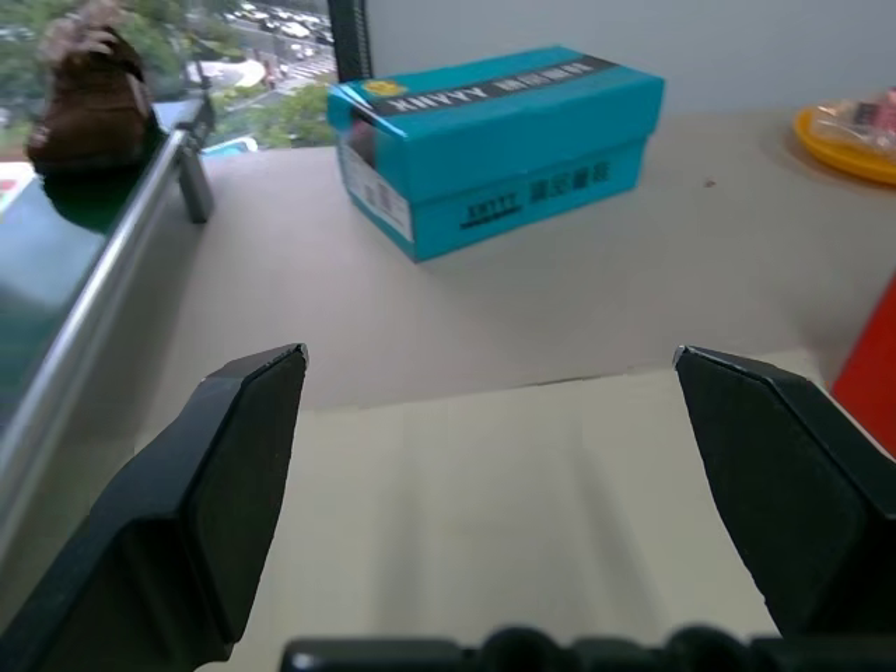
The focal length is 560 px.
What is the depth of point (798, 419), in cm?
7.1
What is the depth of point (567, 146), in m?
0.395
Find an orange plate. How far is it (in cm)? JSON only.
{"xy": [863, 164], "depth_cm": 43.6}
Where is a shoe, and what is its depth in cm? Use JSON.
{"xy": [94, 126], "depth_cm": 35.6}
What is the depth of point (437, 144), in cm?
34.3
